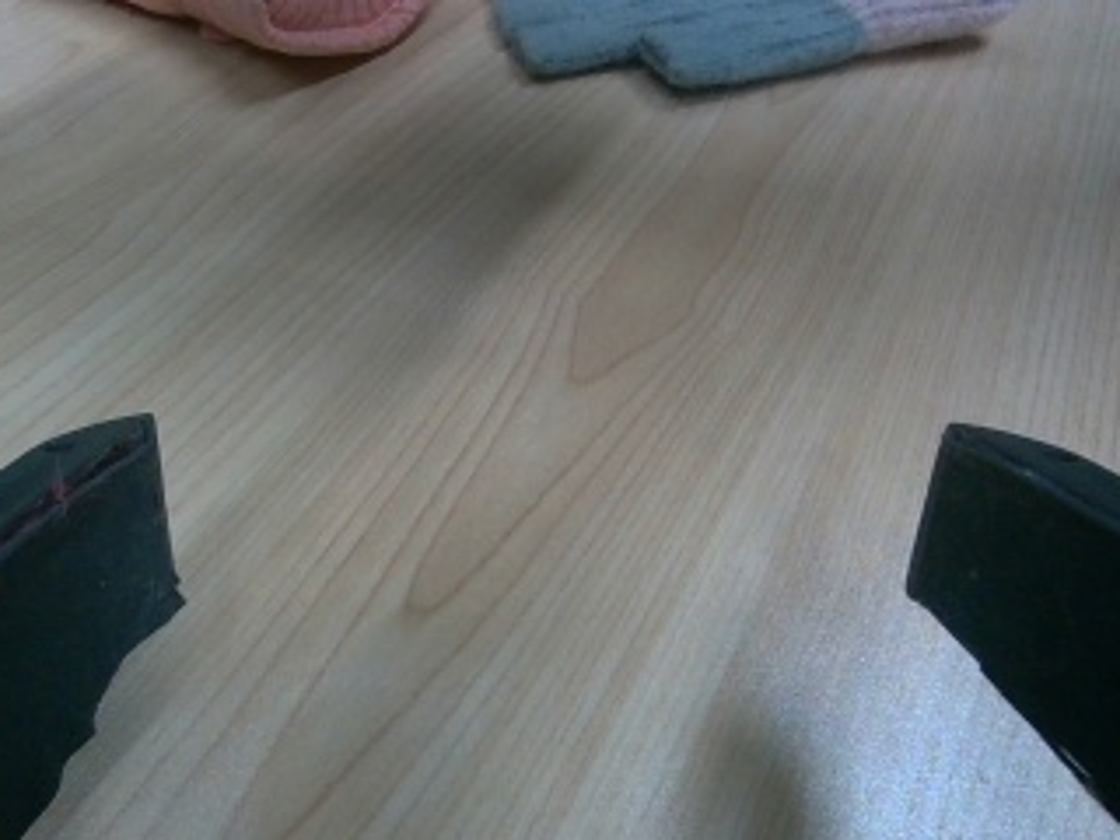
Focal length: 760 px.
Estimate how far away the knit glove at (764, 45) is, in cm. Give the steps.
Physical span ≈ 12.9 cm
Opposite edges: (509, 45), (918, 45)
Apparent span = 918 − 509 = 409 px
Distance = focal length × physical span ÷ apparent span = 760 × 12.9 ÷ 409 = 24.0 cm
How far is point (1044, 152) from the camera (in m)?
0.203
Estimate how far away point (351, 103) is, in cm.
23.2
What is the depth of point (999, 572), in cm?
7.6
